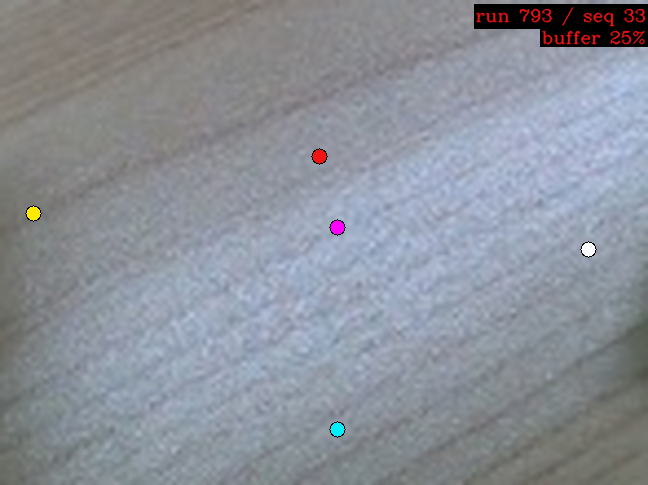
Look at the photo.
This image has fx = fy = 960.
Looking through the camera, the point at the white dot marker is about 0.099m away.
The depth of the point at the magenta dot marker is 0.100m.
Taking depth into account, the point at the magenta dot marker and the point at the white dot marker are 0.026m apart.
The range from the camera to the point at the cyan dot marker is 0.094m.
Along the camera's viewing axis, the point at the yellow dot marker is 0.100m out.
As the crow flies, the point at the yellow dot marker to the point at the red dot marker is 0.030m.
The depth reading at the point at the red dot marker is 0.102m.
